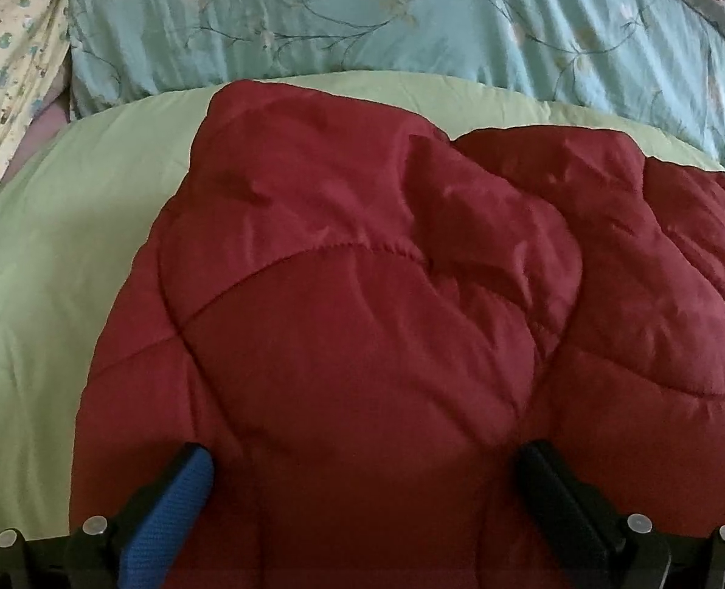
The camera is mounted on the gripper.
depth from camera for the spot at (505,74)
I need it in m. Leave out the unit.
0.473
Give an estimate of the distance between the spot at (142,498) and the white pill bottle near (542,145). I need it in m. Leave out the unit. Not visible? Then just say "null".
null
